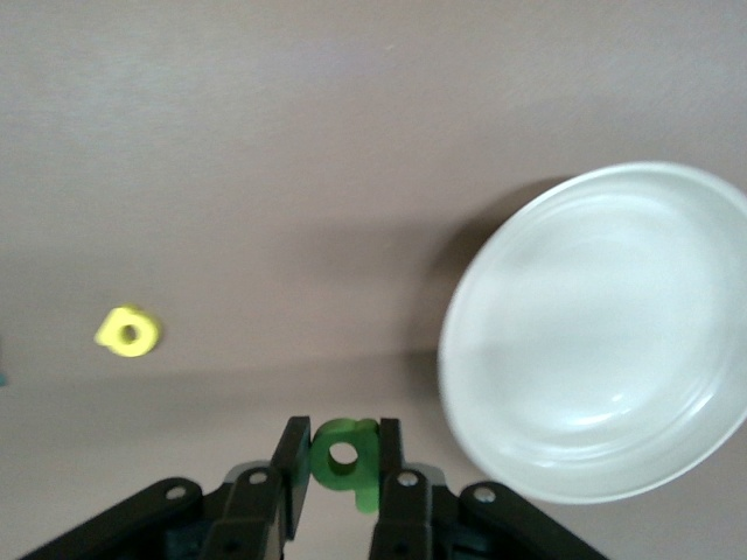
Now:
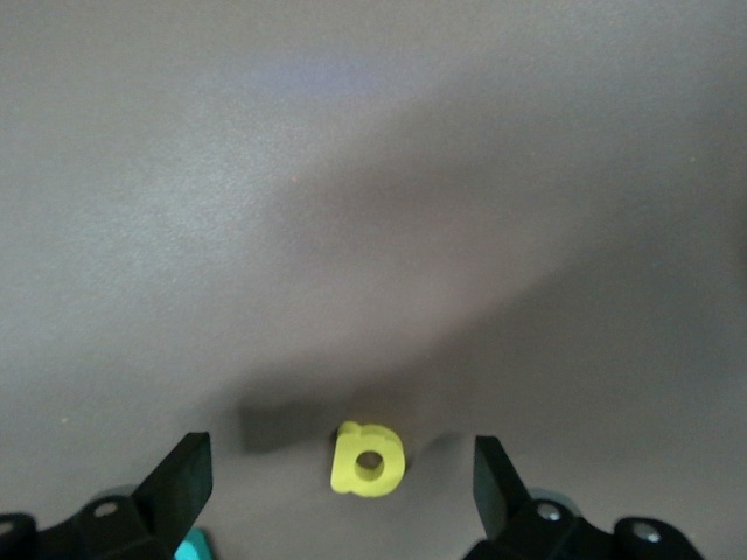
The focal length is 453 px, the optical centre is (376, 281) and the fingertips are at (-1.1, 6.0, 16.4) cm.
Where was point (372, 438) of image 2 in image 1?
[138, 318]
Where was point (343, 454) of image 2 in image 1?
[112, 321]
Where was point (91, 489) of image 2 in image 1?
out of view
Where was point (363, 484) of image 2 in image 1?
[118, 345]
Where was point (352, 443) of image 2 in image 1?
[121, 317]
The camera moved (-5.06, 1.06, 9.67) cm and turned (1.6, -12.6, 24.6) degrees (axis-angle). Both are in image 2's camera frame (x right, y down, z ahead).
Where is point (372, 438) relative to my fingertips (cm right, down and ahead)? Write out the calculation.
Same point in image 1: (138, 318)
Lens distortion: small
Without the rotation = (138, 318) rotated by (-1.6, 12.6, -24.6) degrees = (286, 396)
Shift in x = 286 - 372 = -86 px
Pixels from centre = 286 - 376 = -90 px
Depth = (focal length * move right - pixels from centre * move ahead) / shift = (453 * (-5.06) - (-90) * 9.67) / (-86) = (-2292.18 - (-870.3)) / (-86) = -1421.88 / (-86) = 16.5 cm
Right of the camera = (x - centre x) * depth / focal length = (372 - 376) * 16.5 / 453 = -0.1 cm
Down from the camera = (y - centre y) * depth / focal length = (438 - 281) * 16.5 / 453 = 5.7 cm
From the fingertips = (right, down, depth) - fingertips = (-0.1, 5.7, 16.5) - (-1.1, 6.0, 16.4) = (1.0, -0.3, 0.1) cm
Would closing now pinch that exact spot? yes
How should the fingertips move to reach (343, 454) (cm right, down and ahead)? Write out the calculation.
Same point in image 1: (112, 321)
Lens distortion: small
Without the rotation = (112, 321) rotated by (-1.6, 12.6, -24.6) degrees = (267, 407)
Shift in x = 267 - 343 = -76 px
Pixels from centre = 267 - 376 = -109 px
Depth = (focal length * move right - pixels from centre * move ahead) / shift = (453 * (-5.06) - (-109) * 9.67) / (-76) = (-2292.18 - (-1054.03)) / (-76) = -1238.15 / (-76) = 16.3 cm
Right of the camera = (x - centre x) * depth / focal length = (343 - 376) * 16.3 / 453 = -1.2 cm
Down from the camera = (y - centre y) * depth / focal length = (454 - 281) * 16.3 / 453 = 6.2 cm
From the fingertips = (right, down, depth) - fingertips = (-1.2, 6.2, 16.3) - (-1.1, 6.0, 16.4) = (-0.1, 0.2, -0.1) cm
Would closing now pinch that exact spot? yes
